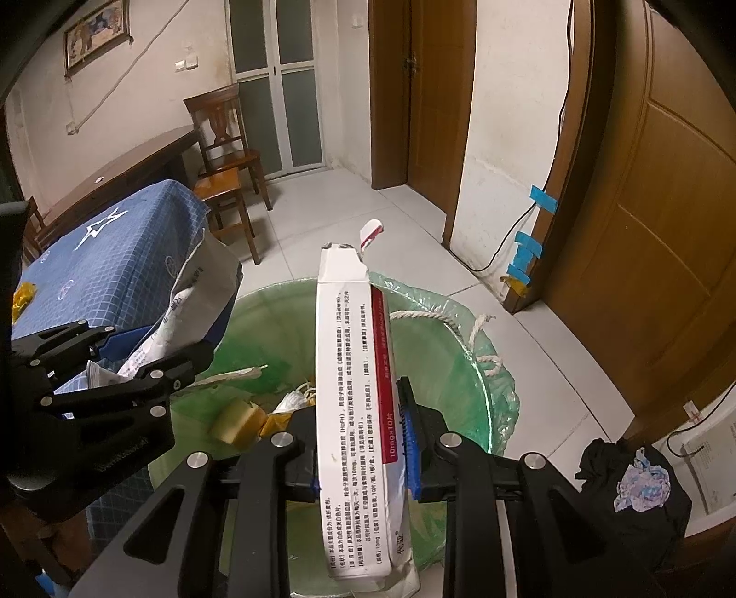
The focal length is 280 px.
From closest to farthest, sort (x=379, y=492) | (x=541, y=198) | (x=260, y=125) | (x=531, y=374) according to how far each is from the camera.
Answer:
(x=379, y=492) → (x=541, y=198) → (x=531, y=374) → (x=260, y=125)

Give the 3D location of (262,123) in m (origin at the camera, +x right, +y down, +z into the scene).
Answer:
(-0.879, -1.573, 1.827)

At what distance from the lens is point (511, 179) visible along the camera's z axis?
0.912 metres

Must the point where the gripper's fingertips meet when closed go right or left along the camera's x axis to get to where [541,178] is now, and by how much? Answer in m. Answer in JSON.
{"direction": "right", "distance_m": 0.610}

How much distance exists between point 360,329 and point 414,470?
0.161ft

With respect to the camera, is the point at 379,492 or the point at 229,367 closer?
the point at 379,492

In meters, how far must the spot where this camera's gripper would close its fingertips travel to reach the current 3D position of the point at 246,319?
0.158

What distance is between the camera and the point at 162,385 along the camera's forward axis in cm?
10.1

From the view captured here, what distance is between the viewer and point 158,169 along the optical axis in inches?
42.38

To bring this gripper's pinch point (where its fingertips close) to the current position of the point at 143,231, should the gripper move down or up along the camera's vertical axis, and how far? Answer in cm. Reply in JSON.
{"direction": "up", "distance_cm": 17.2}

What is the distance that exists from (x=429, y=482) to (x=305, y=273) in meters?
1.439

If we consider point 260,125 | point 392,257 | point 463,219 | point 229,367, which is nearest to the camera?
point 229,367

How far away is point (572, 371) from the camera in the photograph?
3.313 ft

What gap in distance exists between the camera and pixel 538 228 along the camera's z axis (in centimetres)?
89.2

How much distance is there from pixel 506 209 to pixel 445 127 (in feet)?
2.621

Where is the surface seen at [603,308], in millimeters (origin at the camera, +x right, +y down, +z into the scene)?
(1008, -20, 905)

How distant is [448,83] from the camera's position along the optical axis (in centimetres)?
116.2

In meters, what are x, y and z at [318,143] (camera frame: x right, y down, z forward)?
(-0.457, -1.524, 2.176)

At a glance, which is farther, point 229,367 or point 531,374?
point 531,374

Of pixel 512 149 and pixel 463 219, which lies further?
pixel 463 219

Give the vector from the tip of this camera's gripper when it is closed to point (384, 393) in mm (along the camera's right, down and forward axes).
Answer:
(4, -11, -43)

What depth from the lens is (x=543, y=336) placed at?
1139 millimetres

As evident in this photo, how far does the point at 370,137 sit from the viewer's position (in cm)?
175.8

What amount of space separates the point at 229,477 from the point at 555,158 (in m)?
1.070

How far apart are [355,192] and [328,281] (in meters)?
2.107

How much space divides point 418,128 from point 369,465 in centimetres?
206.2

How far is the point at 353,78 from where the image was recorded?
1548 millimetres
